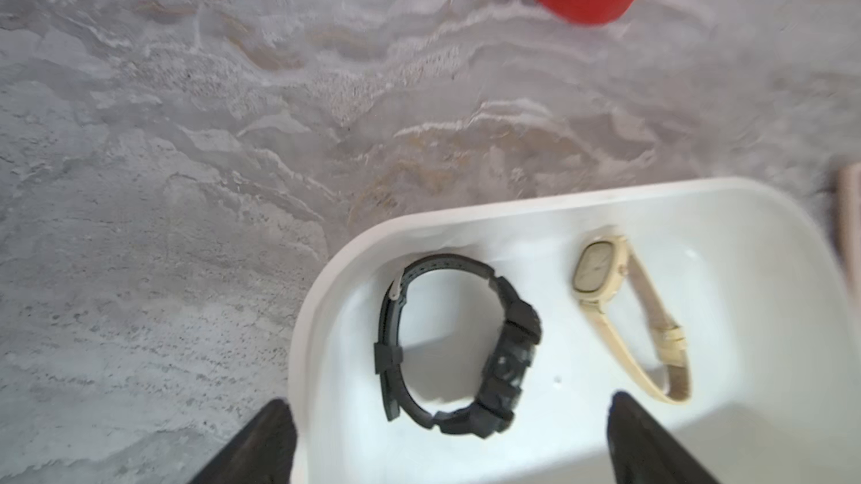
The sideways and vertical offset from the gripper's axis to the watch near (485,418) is 0.014m to the right and 0.058m down.
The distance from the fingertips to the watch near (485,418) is 0.071m.
